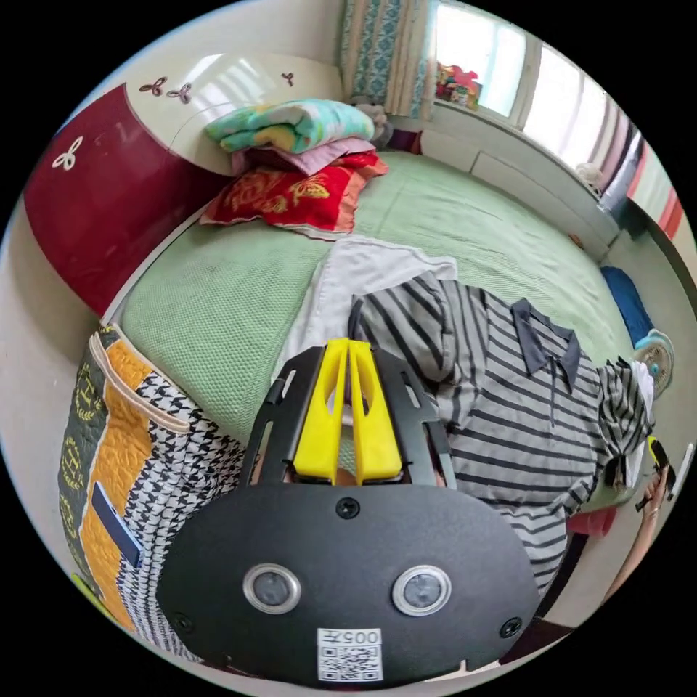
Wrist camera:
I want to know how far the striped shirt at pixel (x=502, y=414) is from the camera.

27.8 cm.

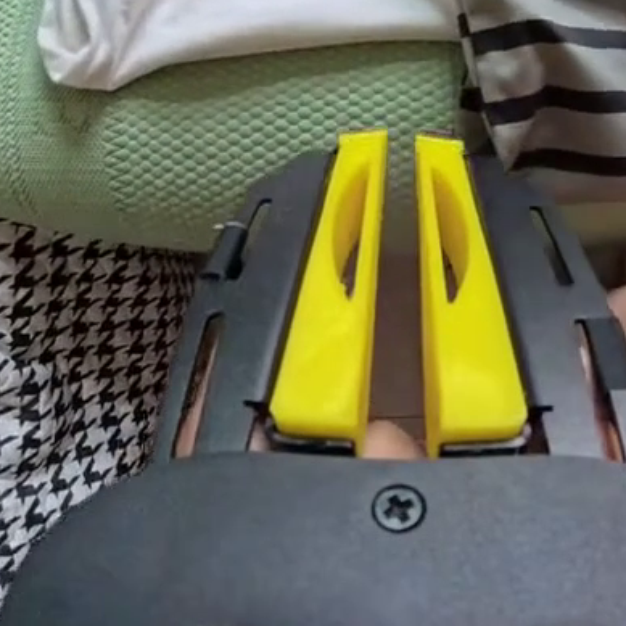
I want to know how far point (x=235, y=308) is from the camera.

8.4 cm.

